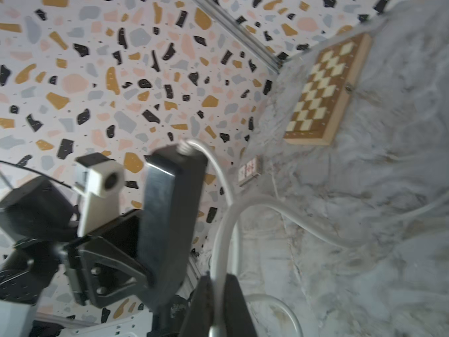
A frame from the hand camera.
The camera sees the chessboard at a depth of 48.2 centimetres.
